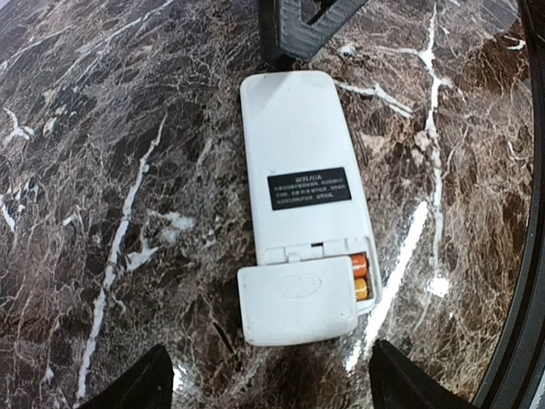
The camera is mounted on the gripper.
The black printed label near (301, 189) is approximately 15 millimeters in width.
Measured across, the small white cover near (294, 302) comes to 48 millimeters.
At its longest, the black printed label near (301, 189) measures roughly 36 millimeters.
